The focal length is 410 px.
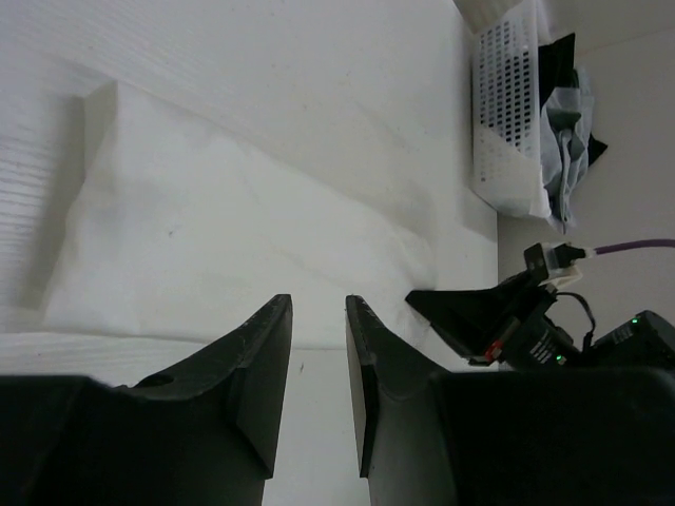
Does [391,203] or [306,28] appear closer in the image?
[306,28]

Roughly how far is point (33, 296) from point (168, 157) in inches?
3.82

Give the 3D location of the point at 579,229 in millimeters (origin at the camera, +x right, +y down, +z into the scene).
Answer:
(452, -54, 738)

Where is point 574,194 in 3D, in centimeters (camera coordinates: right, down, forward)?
(45.0, -11.9, 75.0)

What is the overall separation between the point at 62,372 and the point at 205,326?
3.01 inches

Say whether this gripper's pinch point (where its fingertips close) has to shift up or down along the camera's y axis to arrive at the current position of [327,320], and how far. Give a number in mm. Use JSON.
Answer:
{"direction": "down", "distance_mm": 35}

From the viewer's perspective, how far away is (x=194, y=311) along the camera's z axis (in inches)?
9.35

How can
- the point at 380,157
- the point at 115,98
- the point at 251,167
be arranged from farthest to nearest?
the point at 380,157
the point at 251,167
the point at 115,98

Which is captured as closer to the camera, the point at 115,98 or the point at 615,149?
the point at 115,98

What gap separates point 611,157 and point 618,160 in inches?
0.52

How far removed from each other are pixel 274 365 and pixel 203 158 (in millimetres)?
170

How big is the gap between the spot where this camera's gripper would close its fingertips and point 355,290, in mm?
229

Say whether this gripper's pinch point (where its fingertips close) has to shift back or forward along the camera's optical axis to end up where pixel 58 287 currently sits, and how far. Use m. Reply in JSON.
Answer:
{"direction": "forward", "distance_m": 0.032}

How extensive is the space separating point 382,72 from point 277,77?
0.171 metres

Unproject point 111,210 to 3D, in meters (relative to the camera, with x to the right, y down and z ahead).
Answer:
(-0.108, -0.024, 0.201)

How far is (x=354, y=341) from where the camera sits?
0.101m

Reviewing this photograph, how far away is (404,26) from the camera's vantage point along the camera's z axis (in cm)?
47.6

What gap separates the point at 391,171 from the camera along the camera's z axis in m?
0.438

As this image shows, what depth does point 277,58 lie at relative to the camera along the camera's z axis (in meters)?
0.301

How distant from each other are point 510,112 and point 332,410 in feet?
1.678

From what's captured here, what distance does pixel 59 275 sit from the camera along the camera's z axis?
182 mm

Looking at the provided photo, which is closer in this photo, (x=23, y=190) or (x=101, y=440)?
(x=101, y=440)

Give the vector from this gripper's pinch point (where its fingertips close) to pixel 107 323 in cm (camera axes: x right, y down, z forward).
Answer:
(-10.3, 1.5, 4.8)

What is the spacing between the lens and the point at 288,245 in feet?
0.996

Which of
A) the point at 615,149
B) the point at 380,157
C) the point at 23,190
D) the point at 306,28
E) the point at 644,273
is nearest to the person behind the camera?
the point at 23,190

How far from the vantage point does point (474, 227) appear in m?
0.662

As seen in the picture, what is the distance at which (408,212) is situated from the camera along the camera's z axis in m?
0.469
